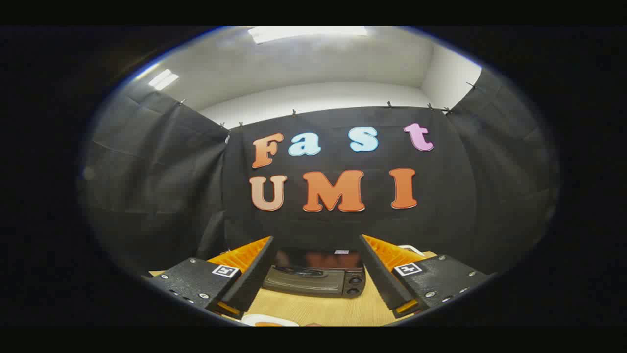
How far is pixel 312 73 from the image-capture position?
5.801 feet

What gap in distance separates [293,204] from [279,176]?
9.06 inches

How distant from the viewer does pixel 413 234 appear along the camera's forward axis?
30.34 inches

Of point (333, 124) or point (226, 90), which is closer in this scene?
point (333, 124)

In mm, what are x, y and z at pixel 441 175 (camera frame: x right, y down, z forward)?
(766, -55, 783)

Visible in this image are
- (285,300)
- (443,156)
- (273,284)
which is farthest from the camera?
(443,156)

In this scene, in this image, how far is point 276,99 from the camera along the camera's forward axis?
1.960 metres

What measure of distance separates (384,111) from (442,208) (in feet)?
2.722

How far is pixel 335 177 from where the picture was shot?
0.951 meters

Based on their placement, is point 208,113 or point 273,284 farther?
point 208,113

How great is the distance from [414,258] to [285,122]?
123.6 centimetres

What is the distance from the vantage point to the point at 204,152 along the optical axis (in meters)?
1.012

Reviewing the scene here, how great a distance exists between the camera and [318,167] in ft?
3.248

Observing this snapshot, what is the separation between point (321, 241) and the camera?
0.898 m

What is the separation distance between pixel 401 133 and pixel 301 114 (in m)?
0.733

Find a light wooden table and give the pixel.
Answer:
(338,309)

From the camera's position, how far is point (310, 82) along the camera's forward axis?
1.955 meters

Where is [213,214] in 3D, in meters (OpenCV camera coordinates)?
(-0.779, 0.264, 0.989)
